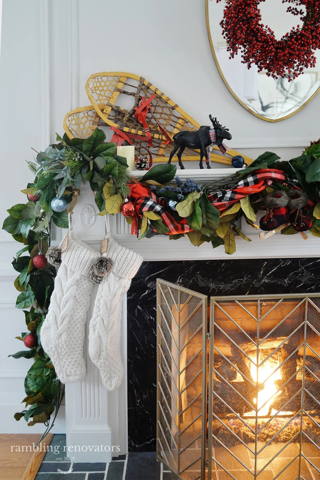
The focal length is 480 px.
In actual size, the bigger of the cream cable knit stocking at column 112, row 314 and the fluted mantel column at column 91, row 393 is the fluted mantel column.
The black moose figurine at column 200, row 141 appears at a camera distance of 1.8 metres.
